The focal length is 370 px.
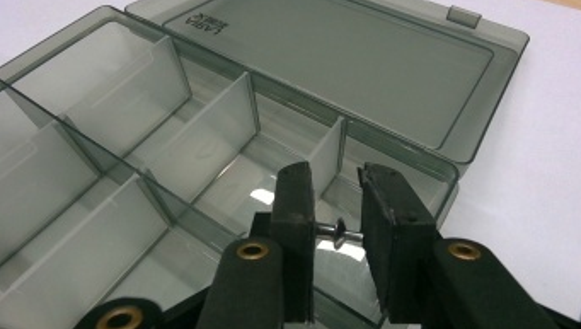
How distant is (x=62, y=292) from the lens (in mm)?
129

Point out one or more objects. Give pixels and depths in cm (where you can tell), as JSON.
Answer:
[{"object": "small dark screw", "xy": [338, 230]}, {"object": "box", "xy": [200, 128], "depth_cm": 15.4}]

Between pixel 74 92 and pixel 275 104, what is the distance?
10.6 centimetres

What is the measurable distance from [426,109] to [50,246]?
19.3 cm

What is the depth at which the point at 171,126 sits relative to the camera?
204mm

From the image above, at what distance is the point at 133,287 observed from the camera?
0.153 m

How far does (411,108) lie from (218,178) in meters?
0.107

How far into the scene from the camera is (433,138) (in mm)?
183

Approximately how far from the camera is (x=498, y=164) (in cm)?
18.1

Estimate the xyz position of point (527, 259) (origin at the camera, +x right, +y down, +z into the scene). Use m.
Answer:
(0.101, 0.041, 0.153)

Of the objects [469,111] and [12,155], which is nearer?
[12,155]

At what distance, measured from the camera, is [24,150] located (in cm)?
14.7

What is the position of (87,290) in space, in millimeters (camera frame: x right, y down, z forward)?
(-76, 48, 140)

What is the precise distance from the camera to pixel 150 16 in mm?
222

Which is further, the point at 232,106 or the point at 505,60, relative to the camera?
the point at 505,60

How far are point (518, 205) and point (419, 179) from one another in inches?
1.91

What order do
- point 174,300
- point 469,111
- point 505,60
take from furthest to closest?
point 505,60
point 469,111
point 174,300

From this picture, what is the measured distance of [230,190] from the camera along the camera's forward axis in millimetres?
178
